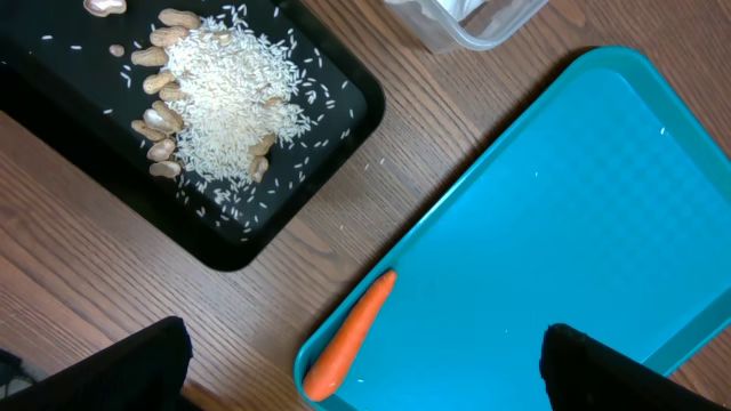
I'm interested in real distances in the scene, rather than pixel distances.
est. distance the spot at pixel (433, 296) to the spot at pixel (592, 252): 6.1 in
spatial distance the spot at pixel (642, 18) to the spot at pixel (281, 220): 13.4 in
estimated depth of the spot at pixel (423, 291): 13.5 in
the spot at pixel (464, 170) ↔ the spot at pixel (452, 224) distance: 1.9 in
depth reading for the spot at pixel (452, 224): 12.9 in
